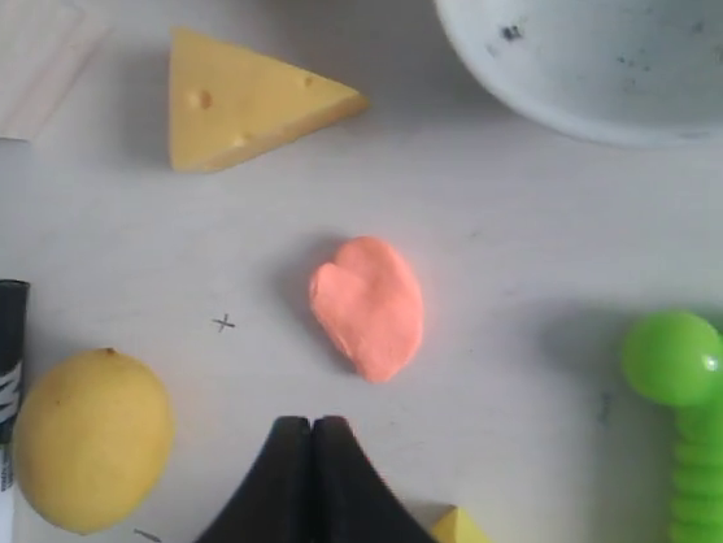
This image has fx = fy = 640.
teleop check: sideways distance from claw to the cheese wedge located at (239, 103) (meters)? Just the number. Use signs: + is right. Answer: -0.02
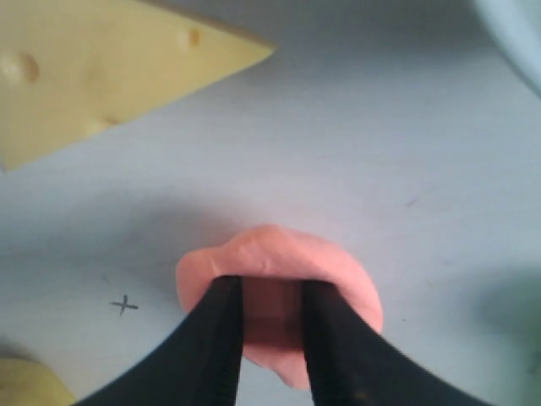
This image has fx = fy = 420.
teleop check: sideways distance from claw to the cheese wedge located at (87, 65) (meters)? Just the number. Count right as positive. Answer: -0.04
